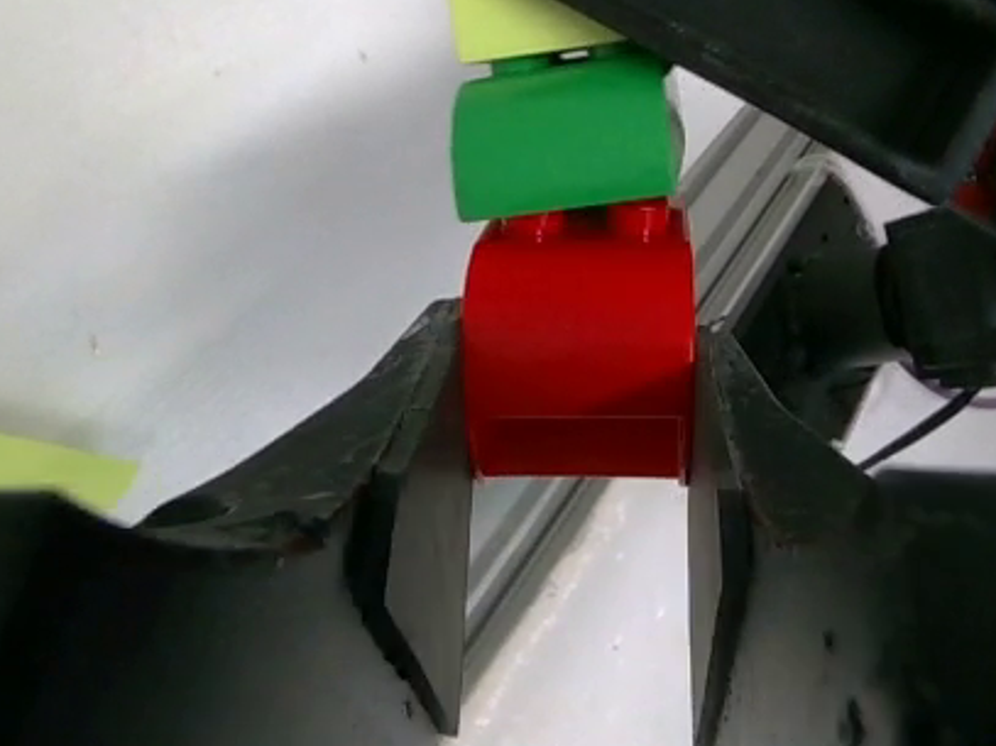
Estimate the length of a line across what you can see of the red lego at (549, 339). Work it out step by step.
True size: about 3.2 cm
Opposite edges: (463, 339), (693, 339)
Apparent size = 693 - 463 = 230 px
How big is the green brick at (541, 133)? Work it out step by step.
True size: about 3.2 cm
Opposite edges: (454, 145), (677, 116)
Apparent size = sqrt((677 - 454)^2 + (145 - 116)^2) = 225 px
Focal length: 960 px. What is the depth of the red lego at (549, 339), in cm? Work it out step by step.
Depth = focal length * true size / apparent size = 960 * 3.2 / 230 = 13.4 cm
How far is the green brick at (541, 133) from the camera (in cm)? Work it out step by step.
Depth = focal length * true size / apparent size = 960 * 3.2 / 225 = 13.7 cm
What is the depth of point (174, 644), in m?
0.05
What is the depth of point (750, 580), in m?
0.07
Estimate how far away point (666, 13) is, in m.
0.13
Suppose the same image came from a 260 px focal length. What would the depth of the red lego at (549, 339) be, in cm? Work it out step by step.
Depth = focal length * true size / apparent size = 260 * 3.2 / 230 = 3.6 cm
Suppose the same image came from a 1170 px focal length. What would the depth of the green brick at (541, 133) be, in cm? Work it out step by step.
Depth = focal length * true size / apparent size = 1170 * 3.2 / 225 = 16.6 cm
